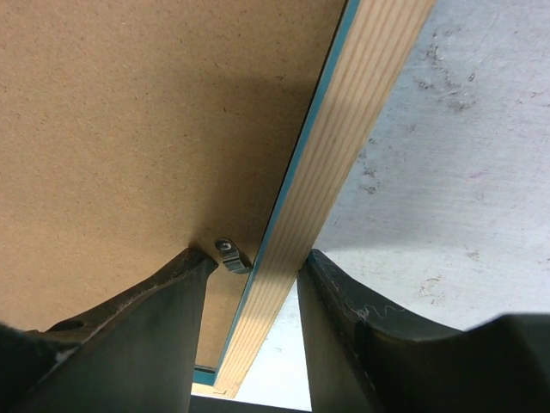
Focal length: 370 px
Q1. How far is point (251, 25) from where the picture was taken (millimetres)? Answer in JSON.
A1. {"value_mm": 90}

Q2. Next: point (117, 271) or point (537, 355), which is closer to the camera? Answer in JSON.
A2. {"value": "point (537, 355)"}

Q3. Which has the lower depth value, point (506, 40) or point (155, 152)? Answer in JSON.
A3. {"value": "point (506, 40)"}

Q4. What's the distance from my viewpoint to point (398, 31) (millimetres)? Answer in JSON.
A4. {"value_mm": 86}

